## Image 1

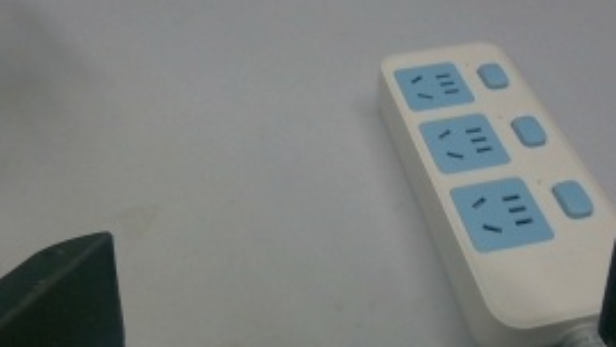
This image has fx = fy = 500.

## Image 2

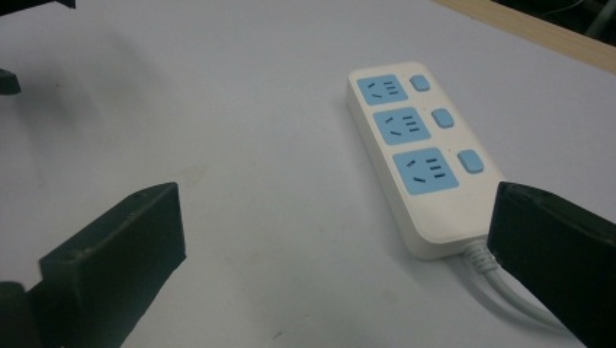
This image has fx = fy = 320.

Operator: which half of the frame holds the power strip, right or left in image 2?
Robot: Right.
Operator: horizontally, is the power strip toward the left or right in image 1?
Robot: Right.
